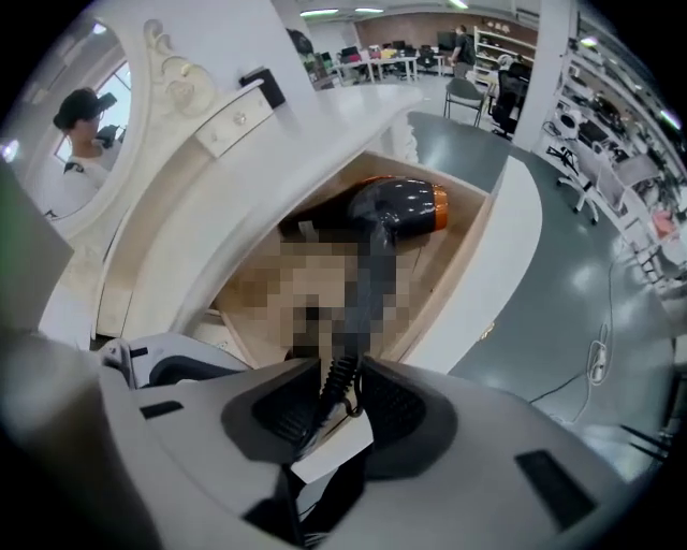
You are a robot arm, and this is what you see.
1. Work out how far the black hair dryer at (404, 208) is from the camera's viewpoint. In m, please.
0.152 m
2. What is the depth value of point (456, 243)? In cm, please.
20.2 cm
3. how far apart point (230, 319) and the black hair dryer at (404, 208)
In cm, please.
24.3 cm
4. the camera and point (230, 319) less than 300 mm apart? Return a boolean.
true
